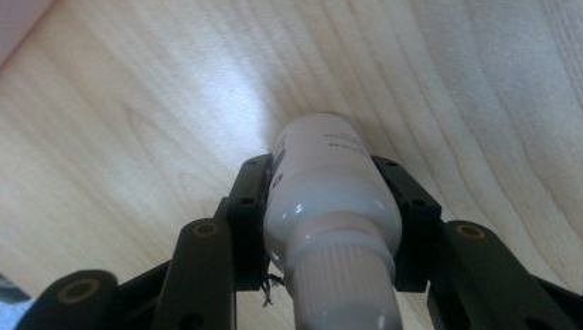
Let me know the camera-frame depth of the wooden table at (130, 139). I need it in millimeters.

About 121 mm from the camera.

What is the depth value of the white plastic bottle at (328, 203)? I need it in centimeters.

Roughly 6.6 cm from the viewpoint.

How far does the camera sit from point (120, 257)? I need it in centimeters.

Its depth is about 14.8 cm.

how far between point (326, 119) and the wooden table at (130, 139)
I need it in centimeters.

It comes to 7.8 cm.

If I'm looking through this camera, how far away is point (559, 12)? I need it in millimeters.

I'd say 91 mm.

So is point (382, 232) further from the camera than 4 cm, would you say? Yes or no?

yes

